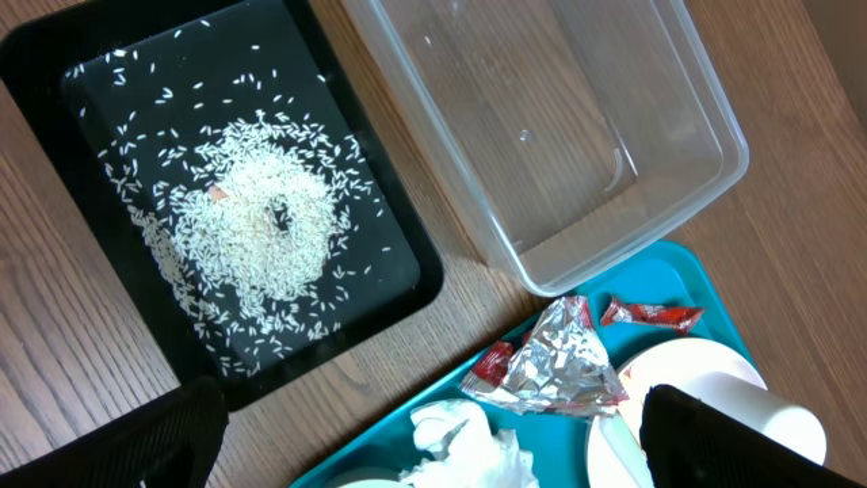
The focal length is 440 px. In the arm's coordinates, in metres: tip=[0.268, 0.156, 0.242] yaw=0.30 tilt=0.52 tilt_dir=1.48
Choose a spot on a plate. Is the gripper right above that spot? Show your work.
Plate: at (672, 363)
Where the gripper would land: (362, 296)
Gap right in the picture ~ 0.259 m
Gap up in the picture ~ -0.056 m
Picture right, in the arm's axes = (cos(yaw), sin(yaw)) = (cos(0.30), sin(0.30)) = (0.955, 0.296)
Picture up, in the arm's axes = (-sin(yaw), cos(yaw)) = (-0.296, 0.955)
Move = gap right * picture right + gap up * picture up = 0.259 * (0.955, 0.296) + (-0.056) * (-0.296, 0.955) = (0.264, 0.023) m
New position = tip + move = (0.268, 0.156) + (0.264, 0.023) = (0.532, 0.179) m
Length of the move = sqrt(0.264**2 + 0.023**2) = 0.265 m
Lined up (within 0.02 m)? 0.265 >= 0.02, so no
